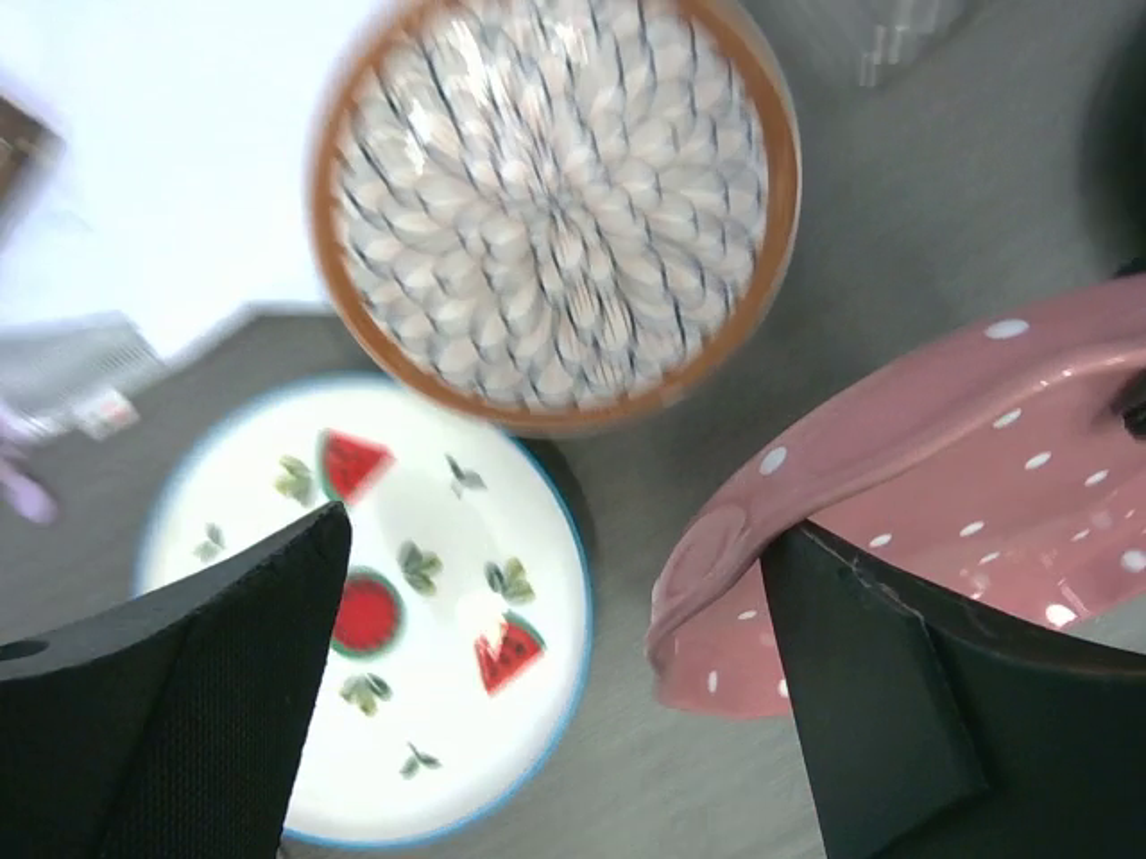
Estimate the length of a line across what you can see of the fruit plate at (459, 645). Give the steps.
True span: about 20.7 cm
Edges: (258, 399), (506, 797)
Span in the image = sqrt((506 - 258)^2 + (797 - 399)^2) = 469 px
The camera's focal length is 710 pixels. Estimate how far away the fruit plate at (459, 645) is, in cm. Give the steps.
Depth = focal length * true span / span in the image = 710 * 20.7 / 469 = 31.3 cm
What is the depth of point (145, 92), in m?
0.336
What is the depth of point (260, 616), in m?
0.103
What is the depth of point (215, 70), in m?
0.332
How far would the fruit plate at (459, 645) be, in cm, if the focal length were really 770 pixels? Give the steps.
Depth = focal length * true span / span in the image = 770 * 20.7 / 469 = 34.0 cm
